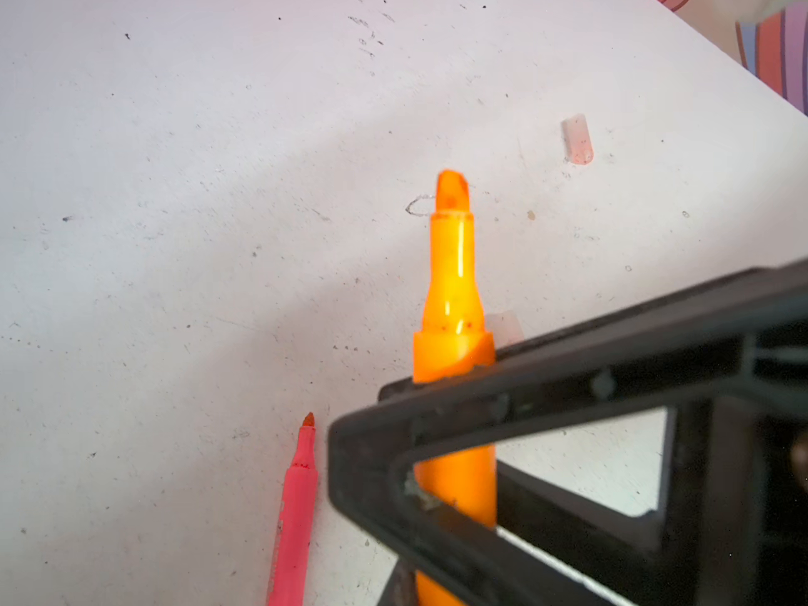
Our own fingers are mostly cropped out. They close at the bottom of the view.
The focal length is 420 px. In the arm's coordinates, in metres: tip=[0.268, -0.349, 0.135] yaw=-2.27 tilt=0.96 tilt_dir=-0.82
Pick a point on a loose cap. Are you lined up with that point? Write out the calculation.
Loose cap: pixel (579, 139)
Going straight down, the gripper lands at: (411, 581)
Gap right in the image ≈ 0.117 m
Gap up in the image ≈ 0.282 m
Image right, in the arm's axes = (cos(yaw), sin(yaw)) = (cos(-2.27), sin(-2.27)) = (-0.644, -0.765)
Image up, in the arm's axes = (-sin(yaw), cos(yaw)) = (0.765, -0.644)
Move = gap right × image right + gap up × image up = 0.117 × (-0.644, -0.765) + 0.282 × (0.765, -0.644) = (0.140, -0.271) m
New position = tip + move = (0.268, -0.349) + (0.140, -0.271) = (0.408, -0.620) m
Distance to move = √(0.140² + (-0.271)²) = 0.305 m
Lined up (within 0.02 m)? 0.305 ≥ 0.02, so no
